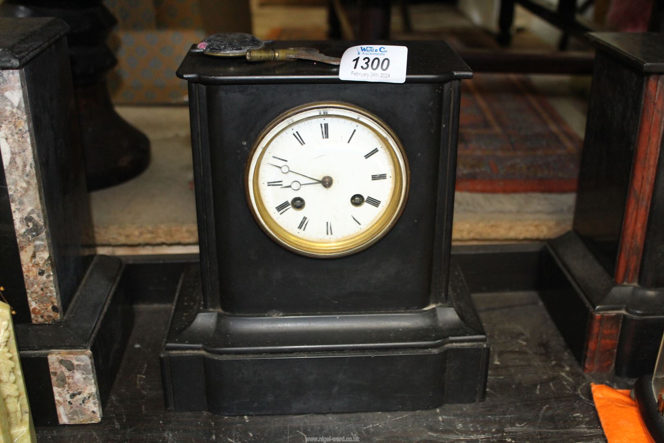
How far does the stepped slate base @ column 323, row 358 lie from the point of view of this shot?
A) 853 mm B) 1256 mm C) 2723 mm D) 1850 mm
A
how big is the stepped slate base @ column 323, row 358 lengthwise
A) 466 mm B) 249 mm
B
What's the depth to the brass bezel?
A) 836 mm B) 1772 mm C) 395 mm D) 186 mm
A
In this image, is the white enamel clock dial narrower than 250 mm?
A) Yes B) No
A
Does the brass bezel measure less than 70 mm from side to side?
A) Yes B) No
B
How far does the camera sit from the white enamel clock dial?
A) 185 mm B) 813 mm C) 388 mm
B
